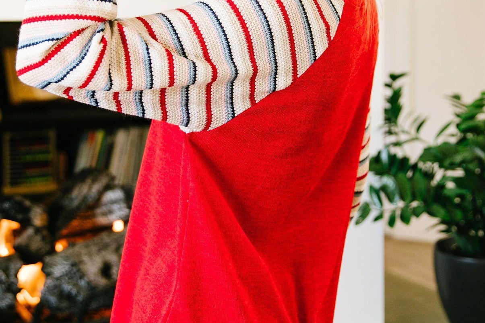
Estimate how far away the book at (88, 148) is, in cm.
188.3
